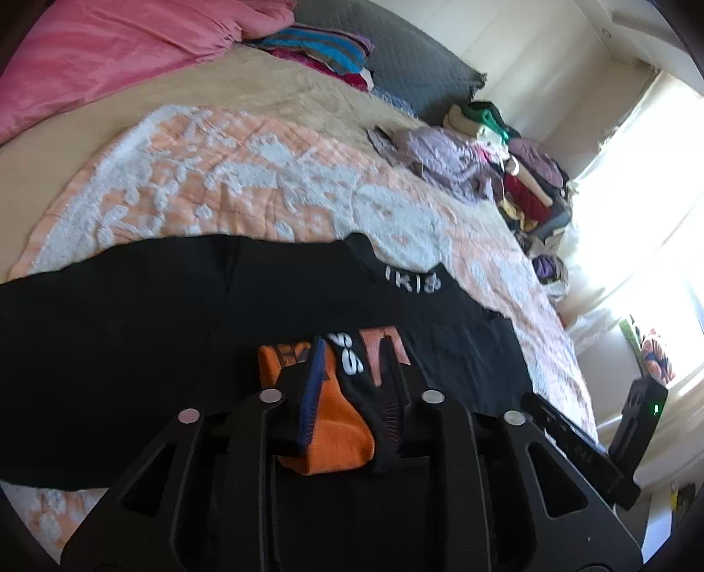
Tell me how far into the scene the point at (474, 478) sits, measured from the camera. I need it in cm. 4.3 cm
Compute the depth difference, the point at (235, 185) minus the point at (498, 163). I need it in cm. -114.0 cm
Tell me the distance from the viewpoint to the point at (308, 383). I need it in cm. 8.5 cm
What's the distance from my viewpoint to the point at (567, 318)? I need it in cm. 136.5 cm
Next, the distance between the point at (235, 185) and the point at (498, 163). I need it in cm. 166.2 cm
